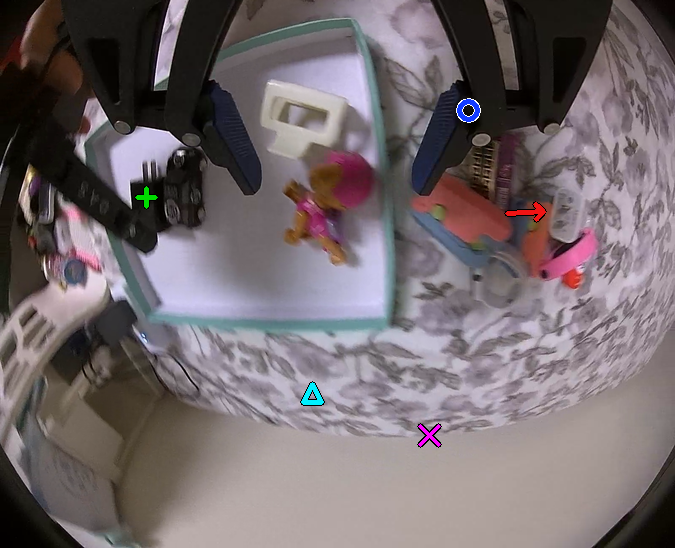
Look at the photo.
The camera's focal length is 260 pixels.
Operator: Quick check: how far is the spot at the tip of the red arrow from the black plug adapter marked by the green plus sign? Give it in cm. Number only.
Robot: 32.7
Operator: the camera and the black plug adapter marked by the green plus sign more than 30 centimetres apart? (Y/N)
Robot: N
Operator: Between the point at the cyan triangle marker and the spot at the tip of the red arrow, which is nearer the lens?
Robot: spot at the tip of the red arrow
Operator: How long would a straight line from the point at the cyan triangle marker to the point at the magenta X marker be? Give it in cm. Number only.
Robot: 24.3
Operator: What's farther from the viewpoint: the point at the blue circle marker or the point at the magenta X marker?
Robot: point at the magenta X marker
